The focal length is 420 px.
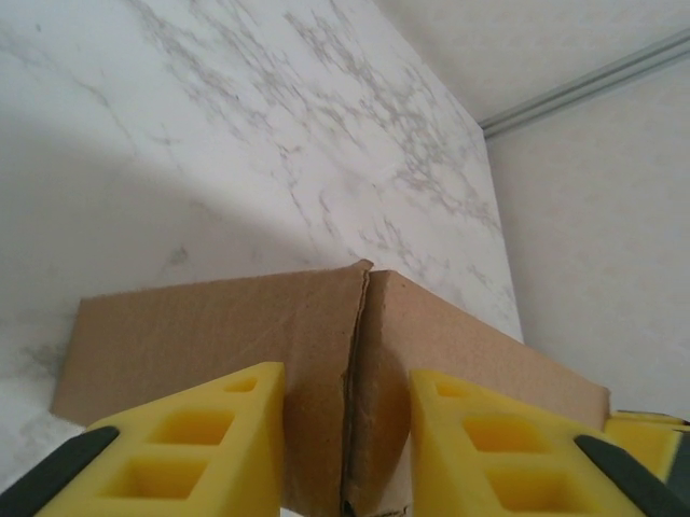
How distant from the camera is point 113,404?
148mm

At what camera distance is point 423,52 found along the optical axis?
687 mm

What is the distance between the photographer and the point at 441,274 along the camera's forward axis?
1.706ft

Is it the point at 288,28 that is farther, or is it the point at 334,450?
the point at 288,28

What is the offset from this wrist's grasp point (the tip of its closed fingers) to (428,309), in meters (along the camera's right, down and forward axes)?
(0.020, -0.016, 0.011)

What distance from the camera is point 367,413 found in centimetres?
8.6

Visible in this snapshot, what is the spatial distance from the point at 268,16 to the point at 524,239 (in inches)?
24.60

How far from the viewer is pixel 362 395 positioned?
8.7 centimetres

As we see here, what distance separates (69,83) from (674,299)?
31.11 inches

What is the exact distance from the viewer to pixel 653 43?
70.9 cm

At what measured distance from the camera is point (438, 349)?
108 millimetres

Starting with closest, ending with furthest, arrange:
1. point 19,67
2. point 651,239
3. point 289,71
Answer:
point 19,67 → point 289,71 → point 651,239

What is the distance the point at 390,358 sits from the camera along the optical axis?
9.2 centimetres

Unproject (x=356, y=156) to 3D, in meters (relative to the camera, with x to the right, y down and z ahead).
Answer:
(0.013, -0.101, 0.427)

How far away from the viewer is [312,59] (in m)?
0.41

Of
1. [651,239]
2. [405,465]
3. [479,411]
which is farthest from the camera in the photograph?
[651,239]

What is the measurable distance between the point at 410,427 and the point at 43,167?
0.20m

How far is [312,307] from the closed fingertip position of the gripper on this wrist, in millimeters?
20

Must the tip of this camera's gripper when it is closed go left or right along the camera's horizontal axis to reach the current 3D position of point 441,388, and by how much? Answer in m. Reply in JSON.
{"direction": "right", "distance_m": 0.018}

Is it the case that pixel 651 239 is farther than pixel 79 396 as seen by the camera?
Yes

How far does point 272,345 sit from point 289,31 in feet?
1.21

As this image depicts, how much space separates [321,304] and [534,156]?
85.4 centimetres

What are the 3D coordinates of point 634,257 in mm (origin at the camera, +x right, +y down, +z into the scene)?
(477, 2, 685)

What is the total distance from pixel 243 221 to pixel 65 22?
5.64 inches

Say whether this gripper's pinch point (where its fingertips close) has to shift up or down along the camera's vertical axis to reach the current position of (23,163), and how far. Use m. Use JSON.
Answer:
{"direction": "up", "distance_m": 0.072}

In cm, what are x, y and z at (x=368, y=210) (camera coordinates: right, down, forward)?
(2.4, -4.6, 41.8)

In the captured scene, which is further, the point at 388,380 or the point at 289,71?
the point at 289,71
